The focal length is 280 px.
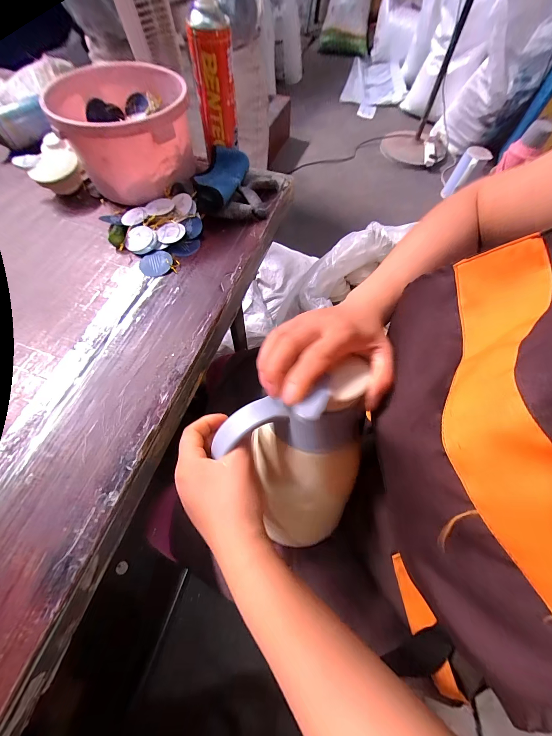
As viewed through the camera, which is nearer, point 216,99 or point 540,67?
point 216,99

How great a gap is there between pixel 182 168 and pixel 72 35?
1.58 metres

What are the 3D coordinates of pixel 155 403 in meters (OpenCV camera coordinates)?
(-0.155, 0.046, 0.356)

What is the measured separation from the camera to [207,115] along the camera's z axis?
0.49m

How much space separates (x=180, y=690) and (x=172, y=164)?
4.209ft

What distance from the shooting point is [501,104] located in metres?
1.33

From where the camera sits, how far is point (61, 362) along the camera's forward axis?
0.37 metres

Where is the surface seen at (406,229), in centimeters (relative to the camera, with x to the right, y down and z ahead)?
(29.3, -31.1, 61.8)

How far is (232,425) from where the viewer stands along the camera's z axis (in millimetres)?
247

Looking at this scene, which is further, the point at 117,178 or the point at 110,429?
the point at 117,178

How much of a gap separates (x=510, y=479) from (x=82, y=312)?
51.0cm

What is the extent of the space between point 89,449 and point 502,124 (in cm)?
227.3

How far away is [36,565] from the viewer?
0.905ft

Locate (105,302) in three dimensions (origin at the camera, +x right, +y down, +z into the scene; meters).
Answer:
(-0.261, -0.101, 0.422)

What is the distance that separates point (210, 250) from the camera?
48.9 centimetres

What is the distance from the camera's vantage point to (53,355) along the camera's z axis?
0.38m

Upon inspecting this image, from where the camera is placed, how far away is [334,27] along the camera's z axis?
1.76 m

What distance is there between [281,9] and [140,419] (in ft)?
7.18

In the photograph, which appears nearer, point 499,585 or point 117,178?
point 499,585

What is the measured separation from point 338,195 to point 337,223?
6.50 inches

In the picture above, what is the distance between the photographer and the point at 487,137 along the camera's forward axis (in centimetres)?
150.0

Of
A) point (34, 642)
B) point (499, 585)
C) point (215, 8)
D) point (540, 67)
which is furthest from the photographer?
point (540, 67)

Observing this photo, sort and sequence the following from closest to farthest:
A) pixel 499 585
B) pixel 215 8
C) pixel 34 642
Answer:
pixel 499 585 < pixel 34 642 < pixel 215 8
